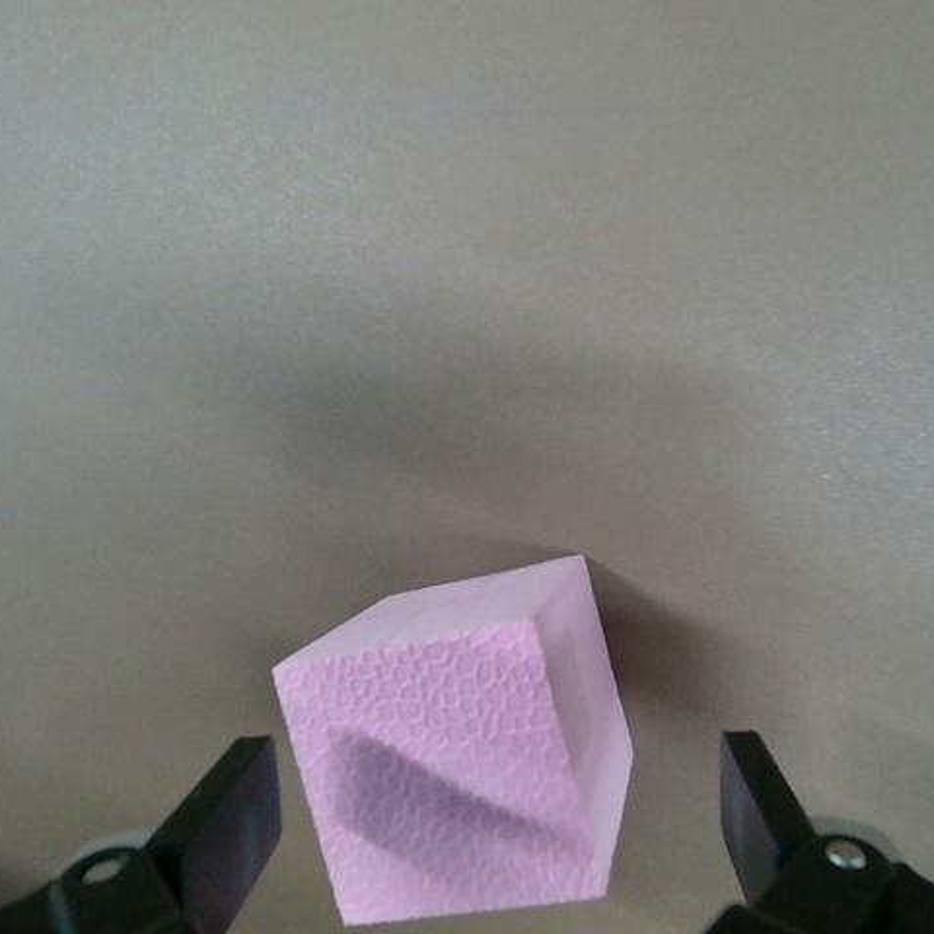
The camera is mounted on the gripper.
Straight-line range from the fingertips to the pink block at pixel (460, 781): 1.3 cm.
